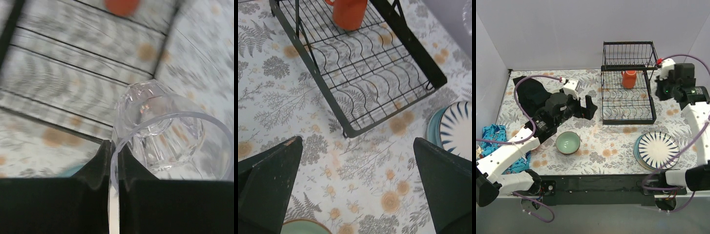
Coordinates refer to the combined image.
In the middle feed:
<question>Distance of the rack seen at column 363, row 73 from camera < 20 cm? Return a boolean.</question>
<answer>False</answer>
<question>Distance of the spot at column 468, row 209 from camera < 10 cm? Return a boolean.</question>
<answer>True</answer>
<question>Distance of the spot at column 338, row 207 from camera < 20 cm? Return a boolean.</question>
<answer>False</answer>
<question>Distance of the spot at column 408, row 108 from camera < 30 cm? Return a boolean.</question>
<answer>False</answer>
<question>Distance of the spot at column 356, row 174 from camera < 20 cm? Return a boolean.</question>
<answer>False</answer>
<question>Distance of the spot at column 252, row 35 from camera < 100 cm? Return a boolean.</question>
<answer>True</answer>
